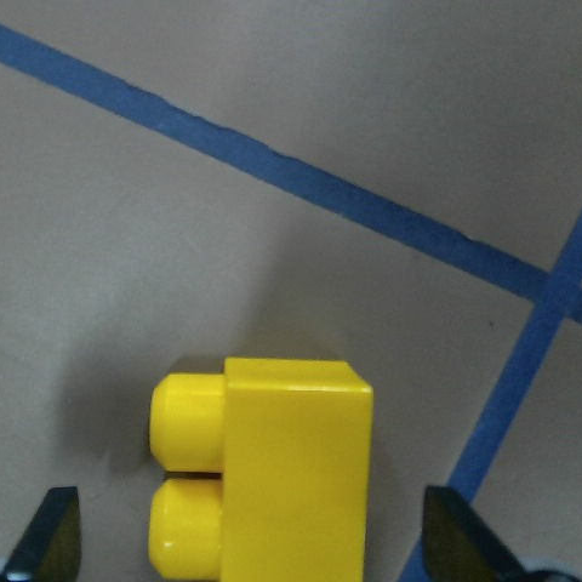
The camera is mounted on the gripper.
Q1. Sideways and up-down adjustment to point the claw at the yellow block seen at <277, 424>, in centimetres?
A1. 0.4 cm to the right; 2.5 cm up

